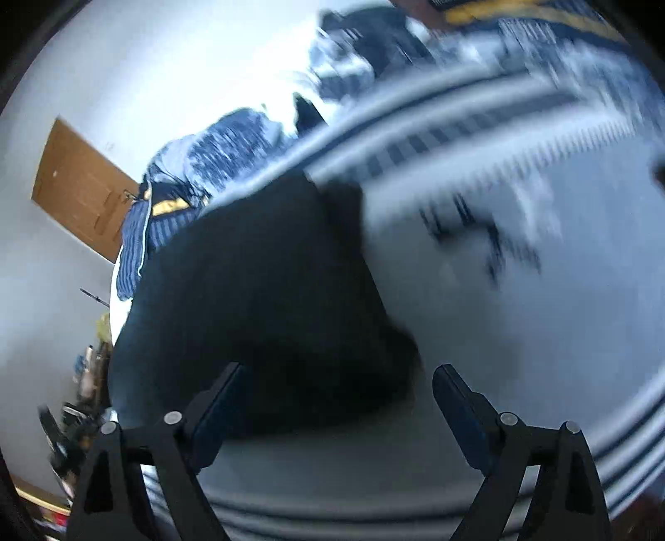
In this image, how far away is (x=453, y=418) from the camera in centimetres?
8.4

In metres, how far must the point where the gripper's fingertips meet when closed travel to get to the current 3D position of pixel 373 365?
0.049

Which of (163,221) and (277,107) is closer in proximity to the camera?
(277,107)

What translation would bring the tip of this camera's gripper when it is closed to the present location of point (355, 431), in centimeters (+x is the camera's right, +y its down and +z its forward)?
(1.3, 6.7, 4.2)

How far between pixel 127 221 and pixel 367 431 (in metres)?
1.191

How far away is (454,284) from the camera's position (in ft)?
0.615

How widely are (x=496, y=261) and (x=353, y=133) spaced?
1.274 feet

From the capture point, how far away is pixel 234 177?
0.724 m

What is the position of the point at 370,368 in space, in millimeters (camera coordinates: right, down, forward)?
(23, 52, 168)

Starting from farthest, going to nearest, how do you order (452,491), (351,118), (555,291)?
(351,118)
(555,291)
(452,491)

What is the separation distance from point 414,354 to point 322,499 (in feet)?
0.451

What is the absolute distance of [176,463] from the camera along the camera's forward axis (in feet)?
0.150

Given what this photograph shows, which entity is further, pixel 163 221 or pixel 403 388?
pixel 163 221

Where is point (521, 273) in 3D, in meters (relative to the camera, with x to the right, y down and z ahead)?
(0.142, -0.015, 0.158)

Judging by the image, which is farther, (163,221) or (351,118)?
(163,221)

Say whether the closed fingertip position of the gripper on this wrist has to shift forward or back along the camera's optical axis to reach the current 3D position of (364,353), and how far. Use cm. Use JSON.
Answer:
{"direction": "forward", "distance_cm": 4.4}

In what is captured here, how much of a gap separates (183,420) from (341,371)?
0.116m

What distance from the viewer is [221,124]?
60.4cm

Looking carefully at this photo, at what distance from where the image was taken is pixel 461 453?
0.126 metres

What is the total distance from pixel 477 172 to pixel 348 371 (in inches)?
9.49

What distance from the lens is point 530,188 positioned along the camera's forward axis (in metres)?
0.179

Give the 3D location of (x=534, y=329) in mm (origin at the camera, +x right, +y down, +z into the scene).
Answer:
(136, 25, 136)

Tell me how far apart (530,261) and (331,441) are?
21.0cm

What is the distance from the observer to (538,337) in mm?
132

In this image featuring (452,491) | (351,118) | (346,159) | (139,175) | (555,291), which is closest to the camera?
(452,491)

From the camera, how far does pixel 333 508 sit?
0.472 feet

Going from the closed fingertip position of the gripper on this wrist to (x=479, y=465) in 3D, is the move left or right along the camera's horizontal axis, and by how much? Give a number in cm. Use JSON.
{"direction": "right", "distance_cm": 4.5}
